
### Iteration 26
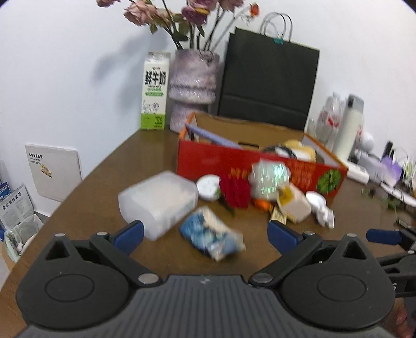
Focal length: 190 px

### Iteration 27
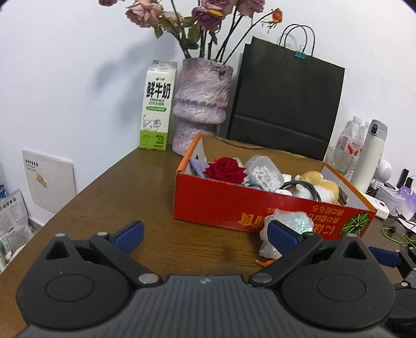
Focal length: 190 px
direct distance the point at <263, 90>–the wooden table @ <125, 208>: 37.9 centimetres.
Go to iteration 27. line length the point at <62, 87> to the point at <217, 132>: 62.5 centimetres.
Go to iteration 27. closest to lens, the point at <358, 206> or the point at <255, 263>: The point at <255, 263>.
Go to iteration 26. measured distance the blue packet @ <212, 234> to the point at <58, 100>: 85.1 centimetres.
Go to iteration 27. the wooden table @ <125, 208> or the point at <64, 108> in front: The wooden table @ <125, 208>.
